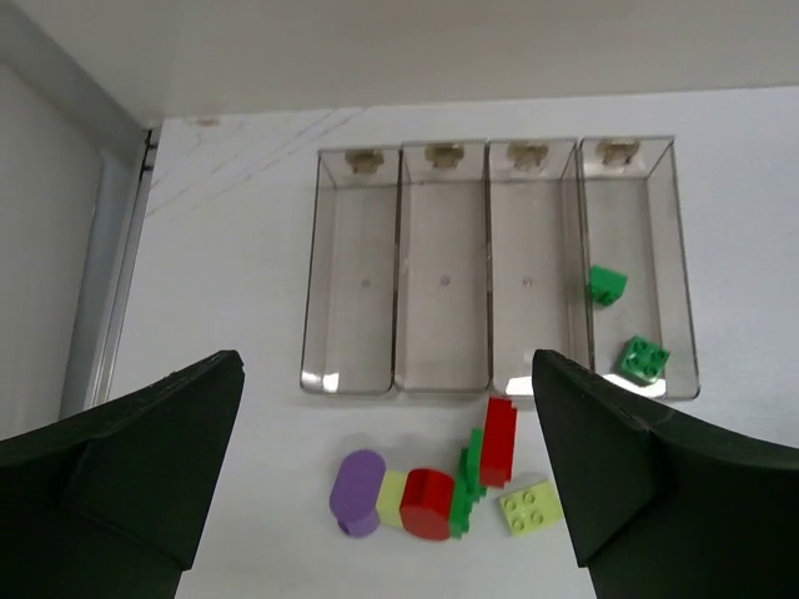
[request] If a sheet slid horizontally across the camera's lens and covered the purple lego @ (356,489) before the red plastic two-by-four lego brick @ (501,417), which side did it come in from, left or right?
[reply] left
[request] To keep a tool well away from the red plastic two-by-four lego brick @ (501,417), on which side of the purple lego @ (356,489) should it wait, right or left in the image?
[reply] left
[request] Suppose I mirror this picture across its horizontal axis. Would the green brick @ (606,283) then appear on the right or left?
[reply] right
[request] Would the NumPy slice img[:, img.shape[1] // 2:] include the green brick @ (606,283)?
[reply] yes
